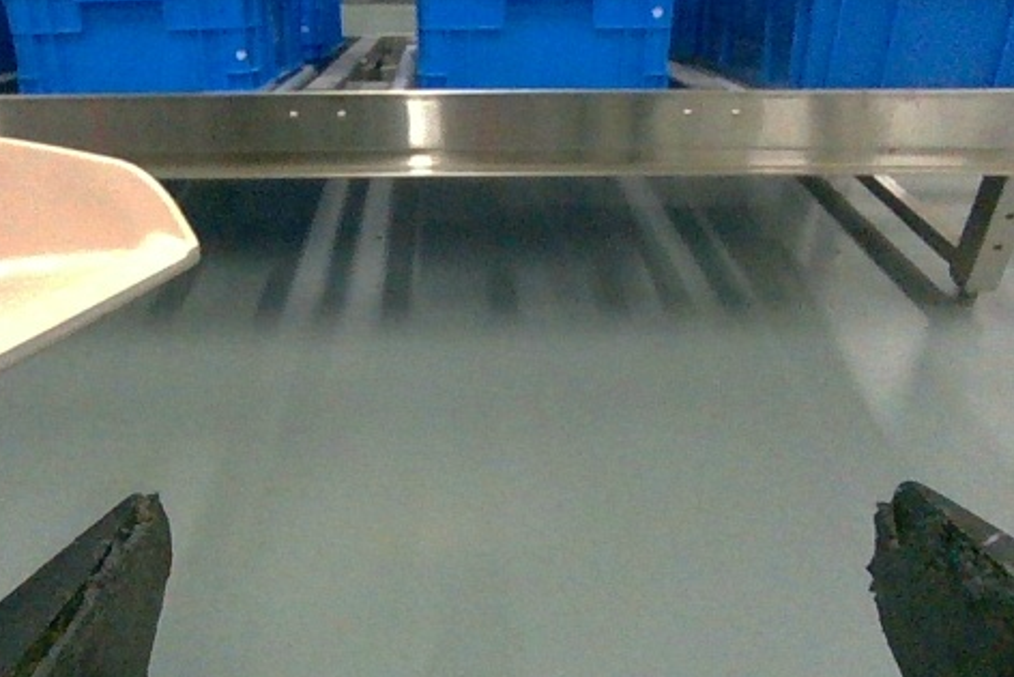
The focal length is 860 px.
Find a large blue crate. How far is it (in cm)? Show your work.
Pixel: (525, 22)
Edges: (419, 21), (669, 21)
Apparent span = 669 - 419 = 250 px
Actual span: about 29.6 cm
Depth = focal length * actual span / apparent span = 860 * 29.6 / 250 = 101.8 cm
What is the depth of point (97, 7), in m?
1.089
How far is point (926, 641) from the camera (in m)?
0.086
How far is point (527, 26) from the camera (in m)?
1.039
